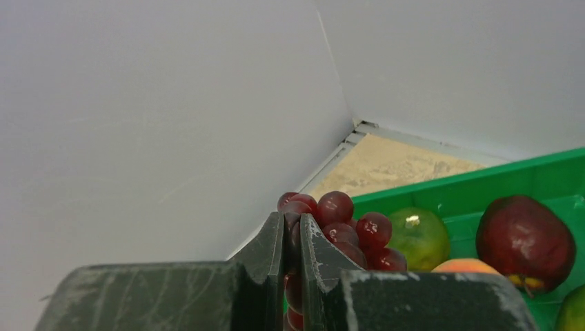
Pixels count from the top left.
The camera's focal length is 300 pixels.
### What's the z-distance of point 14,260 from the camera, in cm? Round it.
about 33 centimetres

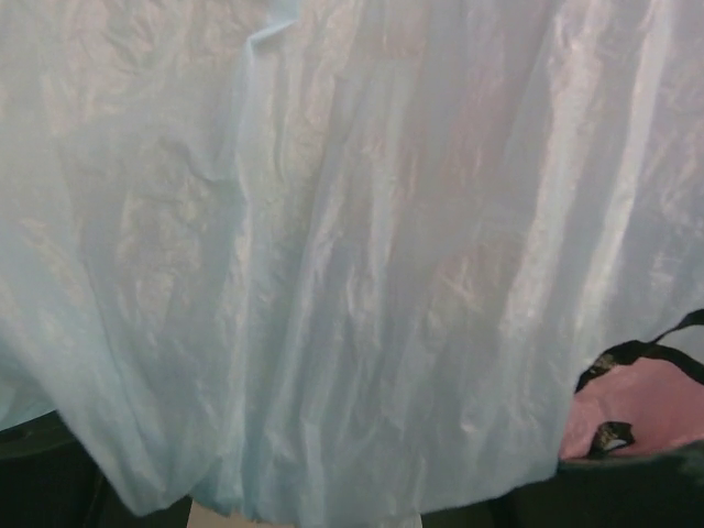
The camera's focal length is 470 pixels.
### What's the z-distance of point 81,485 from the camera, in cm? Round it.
about 6 centimetres

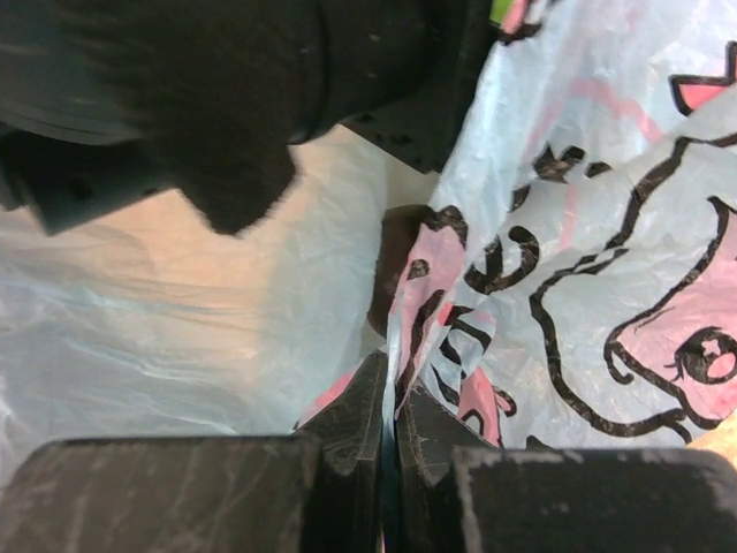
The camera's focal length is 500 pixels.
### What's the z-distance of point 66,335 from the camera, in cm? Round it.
about 28 centimetres

